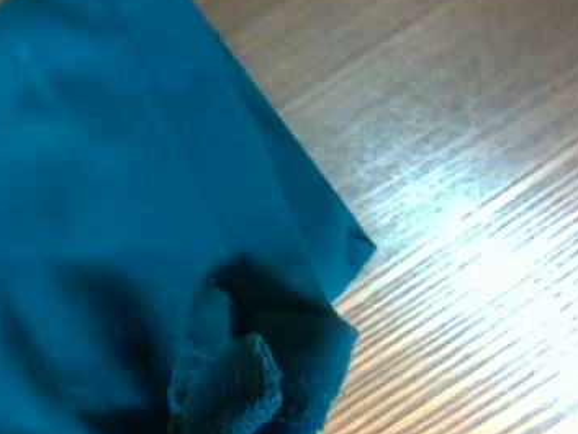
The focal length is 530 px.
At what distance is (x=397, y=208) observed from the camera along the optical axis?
0.213m

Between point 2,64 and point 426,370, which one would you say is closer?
point 2,64

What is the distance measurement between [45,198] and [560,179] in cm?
19.9

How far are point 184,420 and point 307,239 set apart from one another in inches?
4.92

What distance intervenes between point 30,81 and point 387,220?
0.449 ft

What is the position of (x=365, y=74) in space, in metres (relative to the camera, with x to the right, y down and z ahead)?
(0.025, -0.049, 0.190)

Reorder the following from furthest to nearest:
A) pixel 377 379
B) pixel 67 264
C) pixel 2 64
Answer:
pixel 377 379, pixel 67 264, pixel 2 64

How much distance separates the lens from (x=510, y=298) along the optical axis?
0.808 ft

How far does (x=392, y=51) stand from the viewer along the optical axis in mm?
190

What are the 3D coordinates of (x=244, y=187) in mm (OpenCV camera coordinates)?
(-16, -10, 188)

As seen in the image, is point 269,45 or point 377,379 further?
point 377,379

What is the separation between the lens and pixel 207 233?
0.188m

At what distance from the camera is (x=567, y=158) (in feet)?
0.748

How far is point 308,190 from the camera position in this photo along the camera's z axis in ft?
0.646

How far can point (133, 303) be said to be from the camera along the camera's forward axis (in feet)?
0.613

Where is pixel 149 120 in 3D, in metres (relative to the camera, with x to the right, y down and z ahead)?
(-0.045, -0.031, 0.170)

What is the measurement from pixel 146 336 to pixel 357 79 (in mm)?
119

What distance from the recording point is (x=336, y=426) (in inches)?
9.61

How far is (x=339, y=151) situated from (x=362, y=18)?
44mm

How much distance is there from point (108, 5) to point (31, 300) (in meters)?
0.102

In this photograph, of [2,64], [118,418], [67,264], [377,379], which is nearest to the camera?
[2,64]

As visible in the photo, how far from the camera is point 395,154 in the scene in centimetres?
20.5

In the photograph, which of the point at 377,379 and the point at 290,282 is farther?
the point at 377,379
